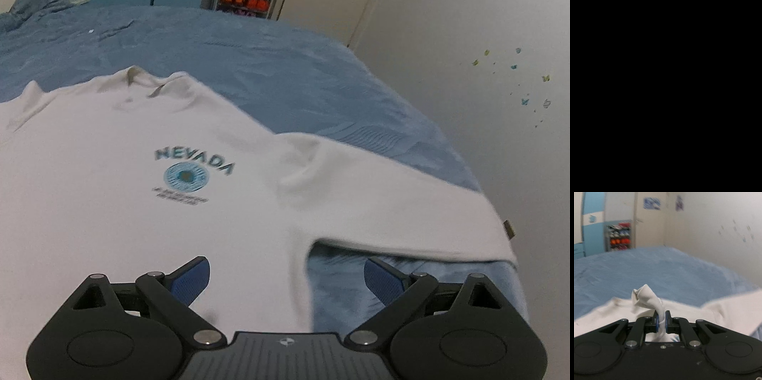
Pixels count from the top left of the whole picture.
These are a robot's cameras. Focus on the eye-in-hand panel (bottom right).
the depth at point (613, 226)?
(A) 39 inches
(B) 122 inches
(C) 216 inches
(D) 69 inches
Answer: D
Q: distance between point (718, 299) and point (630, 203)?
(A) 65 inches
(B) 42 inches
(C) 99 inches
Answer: C
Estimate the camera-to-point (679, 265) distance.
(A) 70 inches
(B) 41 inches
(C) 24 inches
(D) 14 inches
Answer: C
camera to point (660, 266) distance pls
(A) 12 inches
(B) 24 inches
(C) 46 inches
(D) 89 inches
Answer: B
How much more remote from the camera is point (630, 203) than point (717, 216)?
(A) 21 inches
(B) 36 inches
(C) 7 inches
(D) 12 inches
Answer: A
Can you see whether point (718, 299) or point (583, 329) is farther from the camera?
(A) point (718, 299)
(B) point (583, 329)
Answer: A
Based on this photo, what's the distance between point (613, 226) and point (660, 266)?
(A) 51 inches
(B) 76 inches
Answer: B
